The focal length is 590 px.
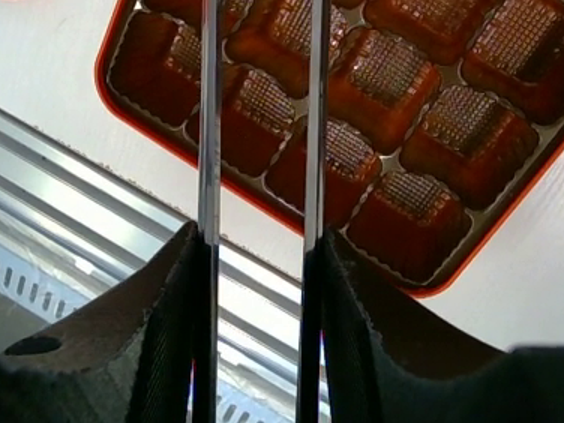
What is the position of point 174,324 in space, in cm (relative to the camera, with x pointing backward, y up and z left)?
(-9.2, -1.7, 1.7)

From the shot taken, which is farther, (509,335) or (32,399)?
(509,335)

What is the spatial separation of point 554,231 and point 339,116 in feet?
0.38

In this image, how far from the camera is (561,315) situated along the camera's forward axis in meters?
0.30

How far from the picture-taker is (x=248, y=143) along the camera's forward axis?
0.28 meters

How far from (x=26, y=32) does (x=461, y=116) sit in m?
0.24

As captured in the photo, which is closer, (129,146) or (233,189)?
(233,189)

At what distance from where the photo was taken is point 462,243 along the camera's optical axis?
0.801 ft

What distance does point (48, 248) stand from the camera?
1.257 feet

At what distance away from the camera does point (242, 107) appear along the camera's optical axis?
0.29 metres

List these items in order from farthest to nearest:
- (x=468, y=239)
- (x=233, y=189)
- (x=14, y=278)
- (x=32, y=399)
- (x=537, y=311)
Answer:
(x=14, y=278)
(x=537, y=311)
(x=233, y=189)
(x=468, y=239)
(x=32, y=399)

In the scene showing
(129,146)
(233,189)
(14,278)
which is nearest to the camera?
(233,189)

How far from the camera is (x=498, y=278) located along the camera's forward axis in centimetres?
30.2

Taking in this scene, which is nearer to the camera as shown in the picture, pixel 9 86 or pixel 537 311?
pixel 537 311

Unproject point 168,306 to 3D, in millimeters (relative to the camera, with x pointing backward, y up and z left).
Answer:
(-92, -14, 17)

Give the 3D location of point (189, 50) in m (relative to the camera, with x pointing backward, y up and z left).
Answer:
(-0.287, 0.081, 0.046)

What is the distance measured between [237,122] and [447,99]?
0.330ft

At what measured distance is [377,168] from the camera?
0.28 meters

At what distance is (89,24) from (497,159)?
0.22 m

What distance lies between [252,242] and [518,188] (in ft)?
0.52

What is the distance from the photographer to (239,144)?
0.28m

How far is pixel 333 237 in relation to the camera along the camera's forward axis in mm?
130

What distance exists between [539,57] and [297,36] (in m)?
0.11
